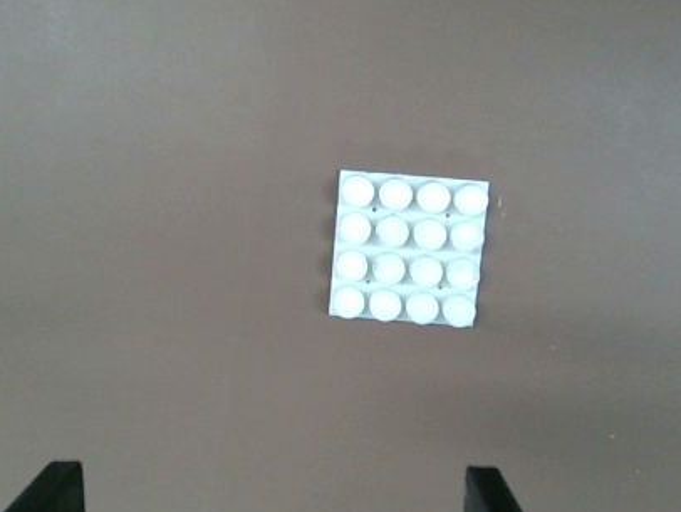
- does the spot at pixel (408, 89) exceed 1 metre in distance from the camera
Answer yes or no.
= No.
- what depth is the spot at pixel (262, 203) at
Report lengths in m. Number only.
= 0.564
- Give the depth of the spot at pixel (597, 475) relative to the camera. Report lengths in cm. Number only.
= 60.0
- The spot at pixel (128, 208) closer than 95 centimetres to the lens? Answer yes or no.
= Yes.
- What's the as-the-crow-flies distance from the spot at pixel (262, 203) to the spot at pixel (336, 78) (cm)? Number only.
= 12.5
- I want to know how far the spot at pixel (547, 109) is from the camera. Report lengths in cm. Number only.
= 55.0
